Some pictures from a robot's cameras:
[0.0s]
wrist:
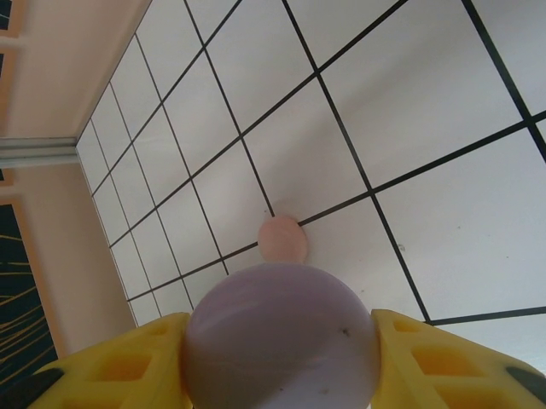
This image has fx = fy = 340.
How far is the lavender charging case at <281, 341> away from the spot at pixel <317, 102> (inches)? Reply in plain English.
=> About 8.8 inches apart.
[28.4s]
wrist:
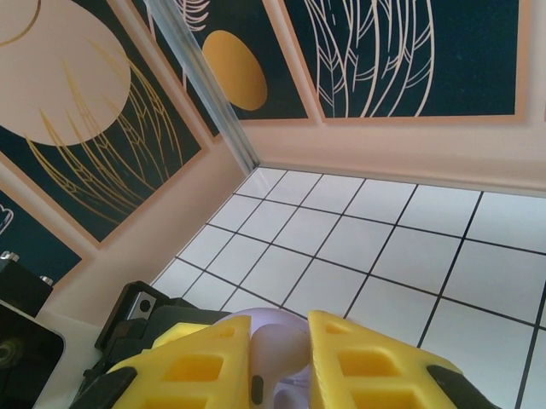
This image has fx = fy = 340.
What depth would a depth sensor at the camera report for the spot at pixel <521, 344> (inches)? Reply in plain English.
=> Depth: 14.0 inches.
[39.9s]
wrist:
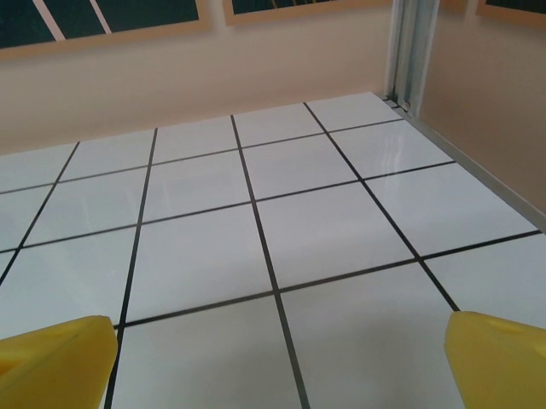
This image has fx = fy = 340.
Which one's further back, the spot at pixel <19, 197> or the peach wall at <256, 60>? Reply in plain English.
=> Probably the peach wall at <256, 60>.
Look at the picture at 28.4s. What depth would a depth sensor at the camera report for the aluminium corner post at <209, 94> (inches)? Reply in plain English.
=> Approximately 30.6 inches.
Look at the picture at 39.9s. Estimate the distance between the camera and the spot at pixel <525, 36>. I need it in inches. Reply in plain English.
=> Depth: 11.9 inches.
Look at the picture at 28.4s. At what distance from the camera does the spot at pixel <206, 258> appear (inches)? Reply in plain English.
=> The camera is 26.6 inches from the spot at pixel <206, 258>.
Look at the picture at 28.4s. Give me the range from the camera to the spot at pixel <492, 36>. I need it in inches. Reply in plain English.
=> Roughly 15.7 inches from the viewpoint.
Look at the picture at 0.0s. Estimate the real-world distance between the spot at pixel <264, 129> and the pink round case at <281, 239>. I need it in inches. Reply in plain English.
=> Roughly 3.9 inches.
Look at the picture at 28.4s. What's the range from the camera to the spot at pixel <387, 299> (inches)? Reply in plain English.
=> The camera is 17.9 inches from the spot at pixel <387, 299>.
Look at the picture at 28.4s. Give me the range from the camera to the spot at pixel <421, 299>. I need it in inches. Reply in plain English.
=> Roughly 17.1 inches.
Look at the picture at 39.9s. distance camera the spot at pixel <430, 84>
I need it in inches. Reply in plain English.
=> Roughly 17.7 inches.
